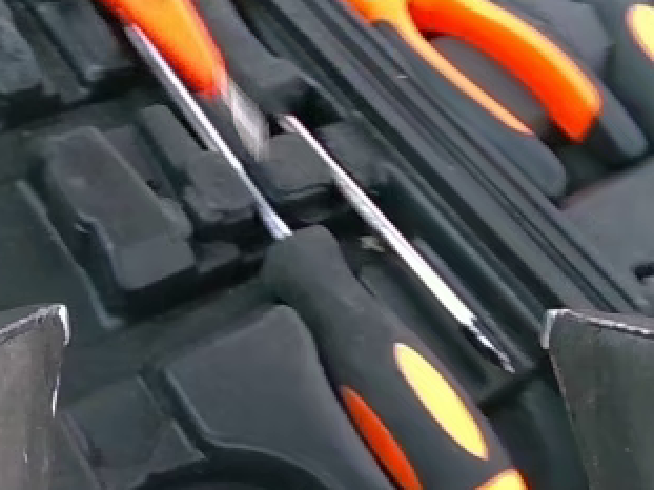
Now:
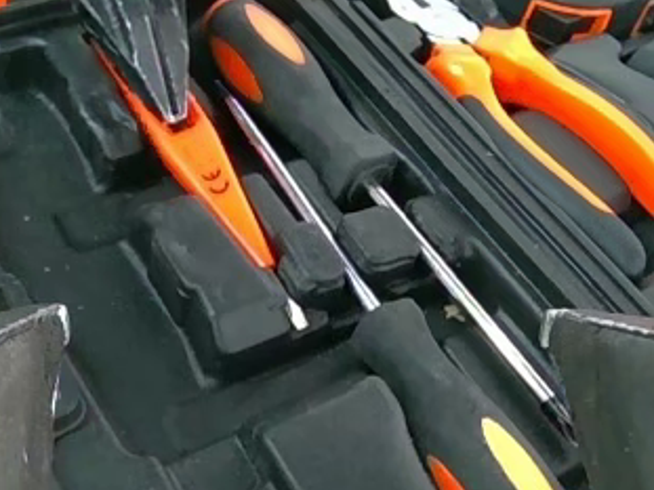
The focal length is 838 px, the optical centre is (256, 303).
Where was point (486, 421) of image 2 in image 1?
[402, 348]
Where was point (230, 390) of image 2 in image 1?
[136, 329]
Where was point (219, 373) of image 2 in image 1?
[123, 311]
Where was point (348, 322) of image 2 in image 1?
[258, 254]
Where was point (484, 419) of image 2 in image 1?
[400, 346]
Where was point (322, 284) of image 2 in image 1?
[230, 215]
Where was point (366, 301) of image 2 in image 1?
[276, 230]
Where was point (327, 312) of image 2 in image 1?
[236, 244]
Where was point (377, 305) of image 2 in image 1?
[287, 234]
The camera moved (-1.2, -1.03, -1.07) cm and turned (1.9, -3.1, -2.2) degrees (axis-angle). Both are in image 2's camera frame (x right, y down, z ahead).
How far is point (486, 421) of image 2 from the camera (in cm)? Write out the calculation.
Match in image 1: (402, 348)
Lens distortion: small
With the camera's turn undone = (402, 348) rotated by (-1.9, 3.1, 2.2) degrees = (447, 383)
Parallax in x = 447 - 486 = -39 px
Pixels from centre = 447 - 256 = 191 px
Depth = (focal length * move right - pixels from centre * move ahead) / parallax = (838 * (-1.2) - 191 * (-1.07)) / (-39) = (-1005.6 - (-204.37)) / (-39) = -801.23 / (-39) = 20.5 cm
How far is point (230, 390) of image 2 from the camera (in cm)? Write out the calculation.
Match in image 1: (136, 329)
Lens distortion: small
With the camera's turn undone = (136, 329) rotated by (-1.9, 3.1, 2.2) degrees = (180, 353)
Parallax in x = 180 - 230 = -50 px
Pixels from centre = 180 - 256 = -76 px
Depth = (focal length * move right - pixels from centre * move ahead) / parallax = (838 * (-1.2) - (-76) * (-1.07)) / (-50) = (-1005.6 - 81.32) / (-50) = -1086.92 / (-50) = 21.7 cm
